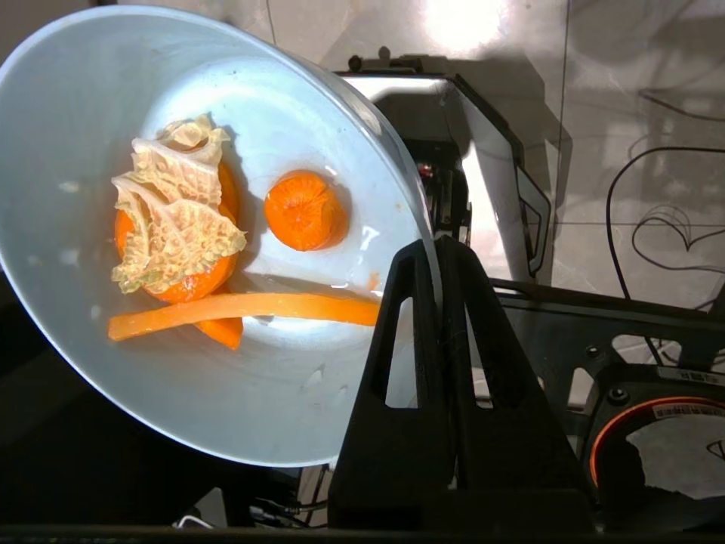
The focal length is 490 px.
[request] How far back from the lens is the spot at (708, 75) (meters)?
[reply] I'd estimate 0.85 m.
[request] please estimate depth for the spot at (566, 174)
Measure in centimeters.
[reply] Depth: 102 cm.
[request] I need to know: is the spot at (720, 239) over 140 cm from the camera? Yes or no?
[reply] no
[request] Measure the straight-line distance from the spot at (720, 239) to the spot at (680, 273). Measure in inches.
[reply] Best guess: 4 in.
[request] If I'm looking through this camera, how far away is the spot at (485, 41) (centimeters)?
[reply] 95 cm from the camera.
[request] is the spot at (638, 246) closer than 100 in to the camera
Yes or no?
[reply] yes
